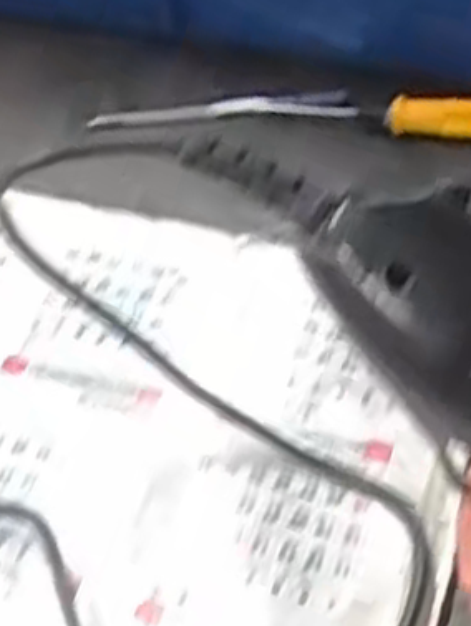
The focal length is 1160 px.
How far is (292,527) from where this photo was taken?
376 mm

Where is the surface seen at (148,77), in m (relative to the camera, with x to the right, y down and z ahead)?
(-0.039, -0.106, 0.514)

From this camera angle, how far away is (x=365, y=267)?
25.0 cm

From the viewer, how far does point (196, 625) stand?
1.189 ft

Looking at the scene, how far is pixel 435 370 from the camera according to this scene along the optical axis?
25.1 cm

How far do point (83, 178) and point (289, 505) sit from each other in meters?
0.17

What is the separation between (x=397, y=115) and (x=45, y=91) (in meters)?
0.16

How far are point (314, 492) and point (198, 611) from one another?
5.2 cm

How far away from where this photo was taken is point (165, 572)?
0.37m

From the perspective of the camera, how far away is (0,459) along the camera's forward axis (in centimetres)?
40.5

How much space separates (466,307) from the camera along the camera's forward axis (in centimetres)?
24.5

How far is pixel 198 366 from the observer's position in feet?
1.35

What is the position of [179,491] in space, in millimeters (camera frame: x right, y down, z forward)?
(-18, 58, 388)

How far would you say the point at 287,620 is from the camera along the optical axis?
0.36 meters

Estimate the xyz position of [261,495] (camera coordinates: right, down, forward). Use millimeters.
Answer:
(9, 59, 384)
